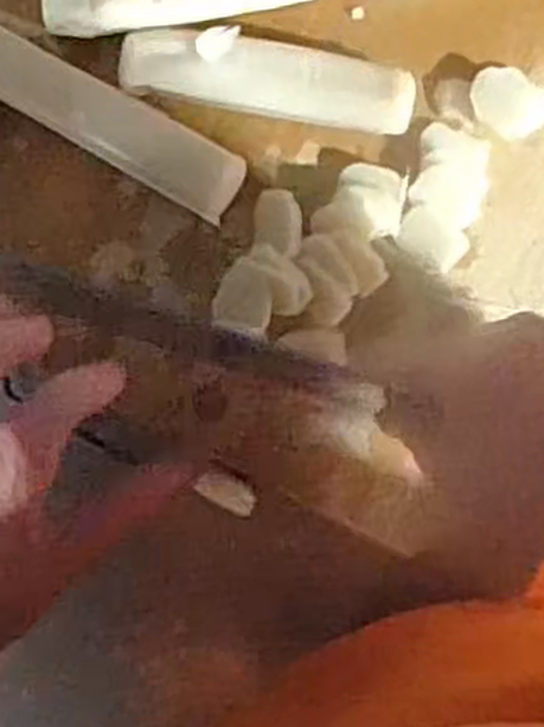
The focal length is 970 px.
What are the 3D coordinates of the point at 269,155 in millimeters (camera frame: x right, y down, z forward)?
(-1, -96, 442)

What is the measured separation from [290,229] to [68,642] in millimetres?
232

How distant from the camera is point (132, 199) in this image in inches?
17.46

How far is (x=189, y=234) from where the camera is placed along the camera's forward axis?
1.462 ft

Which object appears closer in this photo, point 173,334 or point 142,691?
point 173,334

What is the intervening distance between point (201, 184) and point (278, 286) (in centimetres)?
5.7

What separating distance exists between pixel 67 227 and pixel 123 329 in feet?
0.178

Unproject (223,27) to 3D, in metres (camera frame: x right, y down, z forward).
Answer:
(-0.022, -0.151, 0.423)

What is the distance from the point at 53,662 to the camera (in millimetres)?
491

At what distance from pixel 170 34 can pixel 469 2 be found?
14.0cm

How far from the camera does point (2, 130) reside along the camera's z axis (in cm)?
43.7

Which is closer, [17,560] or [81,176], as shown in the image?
[17,560]

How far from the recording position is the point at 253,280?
42.8 centimetres

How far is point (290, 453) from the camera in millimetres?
459

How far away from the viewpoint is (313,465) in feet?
1.510

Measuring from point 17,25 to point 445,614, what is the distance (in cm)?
33.9

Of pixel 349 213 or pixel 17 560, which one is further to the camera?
pixel 349 213

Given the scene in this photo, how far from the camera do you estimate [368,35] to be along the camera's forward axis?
44.0 cm

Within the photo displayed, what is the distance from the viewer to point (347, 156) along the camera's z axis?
445mm

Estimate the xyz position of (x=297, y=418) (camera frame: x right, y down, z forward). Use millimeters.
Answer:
(11, 25, 456)

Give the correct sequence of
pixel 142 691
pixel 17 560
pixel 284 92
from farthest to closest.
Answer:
pixel 142 691 > pixel 284 92 > pixel 17 560

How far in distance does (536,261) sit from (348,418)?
11.2 centimetres

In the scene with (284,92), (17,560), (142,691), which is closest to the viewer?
(17,560)
